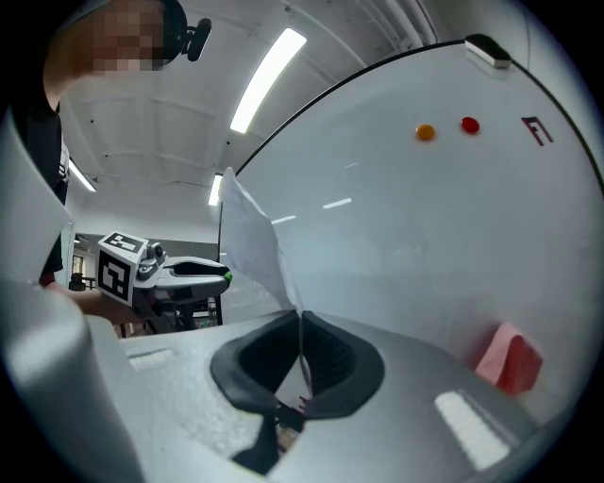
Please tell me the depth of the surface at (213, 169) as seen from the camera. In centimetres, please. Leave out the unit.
292.6
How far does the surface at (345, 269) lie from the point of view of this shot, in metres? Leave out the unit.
0.229
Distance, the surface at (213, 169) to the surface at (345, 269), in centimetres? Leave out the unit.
389.9
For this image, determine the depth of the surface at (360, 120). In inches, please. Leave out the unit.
9.4
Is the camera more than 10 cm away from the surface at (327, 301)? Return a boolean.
true
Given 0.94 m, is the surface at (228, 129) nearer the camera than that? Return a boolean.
false
